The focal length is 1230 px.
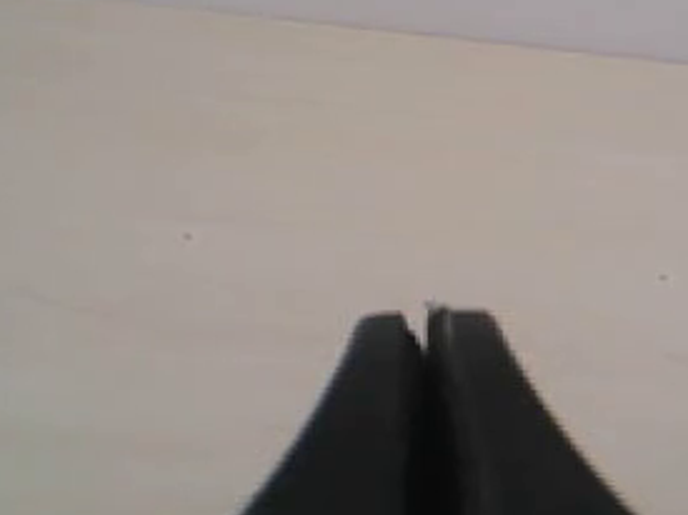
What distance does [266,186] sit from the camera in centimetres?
56.9

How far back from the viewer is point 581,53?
28.35 inches

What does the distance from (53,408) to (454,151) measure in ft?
0.822

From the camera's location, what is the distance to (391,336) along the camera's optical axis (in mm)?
112

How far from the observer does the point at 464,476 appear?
0.089 m

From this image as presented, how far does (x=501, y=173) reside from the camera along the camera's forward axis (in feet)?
1.955

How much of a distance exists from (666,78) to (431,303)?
0.277 m

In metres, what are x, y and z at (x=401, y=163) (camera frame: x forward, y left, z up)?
(0.597, -0.028, 0.045)

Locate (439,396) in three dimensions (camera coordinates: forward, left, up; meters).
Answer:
(0.100, -0.008, -0.011)

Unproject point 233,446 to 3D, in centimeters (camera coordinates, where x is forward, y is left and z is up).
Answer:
(43.3, 3.7, -6.2)

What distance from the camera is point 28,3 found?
0.704m

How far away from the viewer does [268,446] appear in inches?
17.12

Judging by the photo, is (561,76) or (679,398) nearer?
(679,398)

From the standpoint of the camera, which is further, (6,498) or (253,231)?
(253,231)

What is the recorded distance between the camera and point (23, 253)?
0.512 metres

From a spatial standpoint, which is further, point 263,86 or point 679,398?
point 263,86

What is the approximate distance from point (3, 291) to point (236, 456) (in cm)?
12.5

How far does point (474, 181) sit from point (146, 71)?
0.621 ft

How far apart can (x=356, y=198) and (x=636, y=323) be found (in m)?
0.140

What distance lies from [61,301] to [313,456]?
0.411 m

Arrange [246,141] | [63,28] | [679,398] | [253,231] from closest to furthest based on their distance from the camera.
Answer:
[679,398], [253,231], [246,141], [63,28]

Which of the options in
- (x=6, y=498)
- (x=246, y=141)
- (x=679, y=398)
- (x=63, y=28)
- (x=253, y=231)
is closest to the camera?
(x=6, y=498)

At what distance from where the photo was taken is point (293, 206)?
1.829ft
